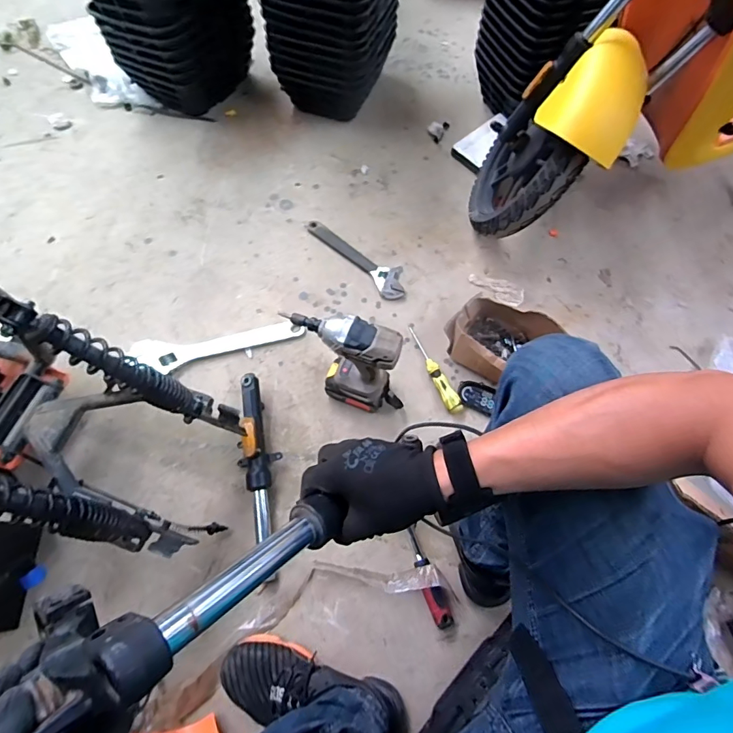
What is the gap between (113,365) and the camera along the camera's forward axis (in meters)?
0.591

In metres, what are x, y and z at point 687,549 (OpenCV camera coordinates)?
(0.284, 0.161, 0.381)

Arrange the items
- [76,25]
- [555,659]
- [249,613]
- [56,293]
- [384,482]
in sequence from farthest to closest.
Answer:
[76,25]
[56,293]
[249,613]
[555,659]
[384,482]

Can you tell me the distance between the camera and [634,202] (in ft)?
3.517

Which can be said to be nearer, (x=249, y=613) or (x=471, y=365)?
(x=249, y=613)

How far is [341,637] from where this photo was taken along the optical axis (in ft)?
2.317

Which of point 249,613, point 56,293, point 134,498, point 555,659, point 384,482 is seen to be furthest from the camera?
point 56,293

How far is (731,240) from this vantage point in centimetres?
106.0

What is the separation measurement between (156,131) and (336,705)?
4.285ft

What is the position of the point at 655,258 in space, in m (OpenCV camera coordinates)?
(0.691, -0.261, 1.014)

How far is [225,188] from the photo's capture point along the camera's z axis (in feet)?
3.555

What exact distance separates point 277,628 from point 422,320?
62.6cm

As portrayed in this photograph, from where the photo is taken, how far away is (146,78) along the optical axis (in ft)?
3.605

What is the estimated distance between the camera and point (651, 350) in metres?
0.917

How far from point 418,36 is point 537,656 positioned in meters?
1.621

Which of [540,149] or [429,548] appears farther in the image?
[540,149]

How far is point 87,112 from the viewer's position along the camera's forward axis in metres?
1.172

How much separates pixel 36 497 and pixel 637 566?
645 mm

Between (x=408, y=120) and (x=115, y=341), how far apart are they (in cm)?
93.3

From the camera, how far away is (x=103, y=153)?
112.0 centimetres

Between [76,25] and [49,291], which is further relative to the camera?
[76,25]

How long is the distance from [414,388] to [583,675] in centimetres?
55.0

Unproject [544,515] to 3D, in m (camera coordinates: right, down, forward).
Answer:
(0.171, 0.142, 0.417)
